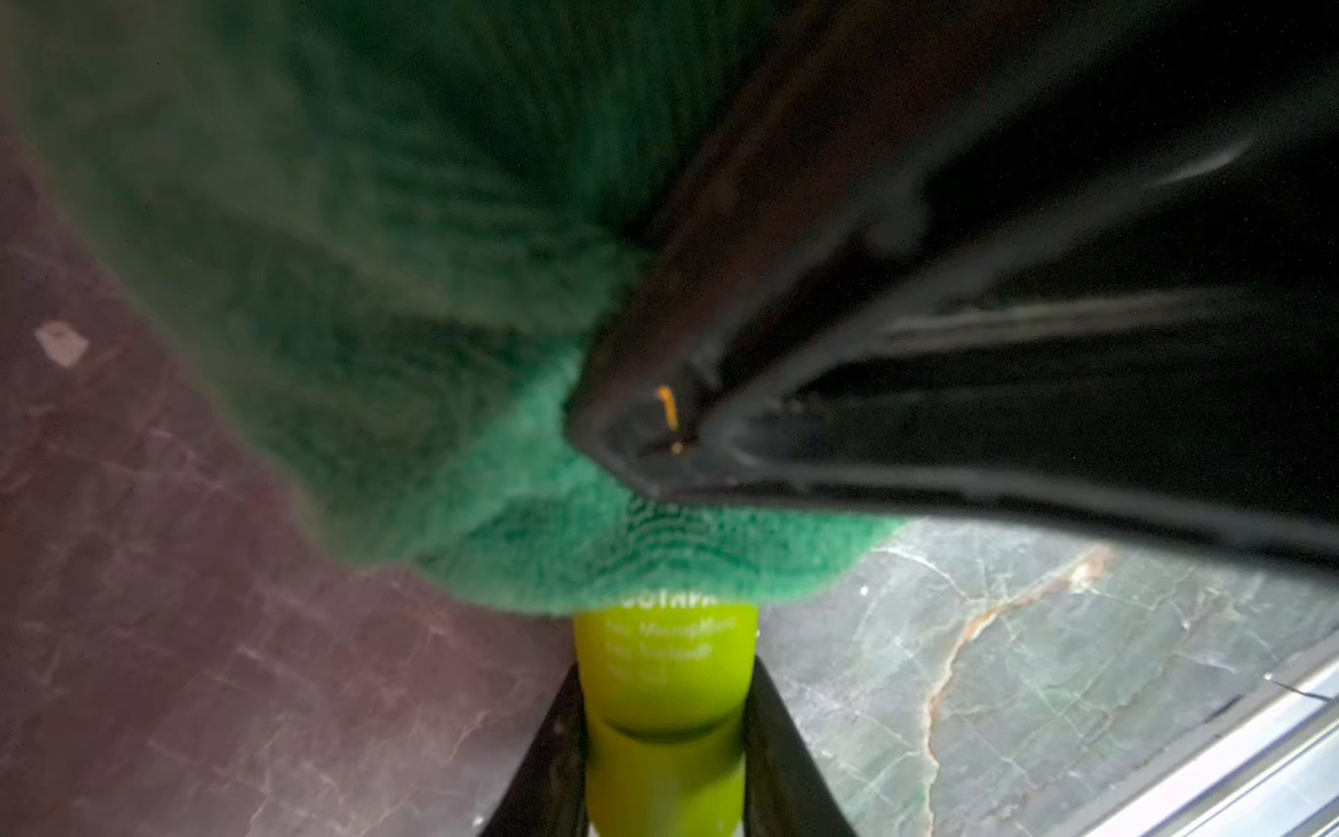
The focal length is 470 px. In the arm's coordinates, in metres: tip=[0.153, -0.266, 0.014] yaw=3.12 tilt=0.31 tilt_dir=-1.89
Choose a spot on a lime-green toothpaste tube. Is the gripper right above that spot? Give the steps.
Lime-green toothpaste tube: pixel (667, 649)
Spot straight below the gripper: (665, 681)
Gap right in the image ~ -0.001 m
Gap up in the image ~ 0.022 m
Image right, in the arm's axes = (cos(yaw), sin(yaw)) = (cos(3.12), sin(3.12)) = (-1.000, 0.022)
Image up, in the arm's axes = (-sin(yaw), cos(yaw)) = (-0.022, -1.000)
Move = gap right * image right + gap up * image up = -0.001 * (-1.000, 0.022) + 0.022 * (-0.022, -1.000) = (0.001, -0.022) m
Target = tip + move = (0.153, -0.266) + (0.001, -0.022) = (0.154, -0.288) m
Length of the move = sqrt(0.001**2 + (-0.022)**2) = 0.022 m
Lined up (within 0.02 m)? 0.022 >= 0.02, so no
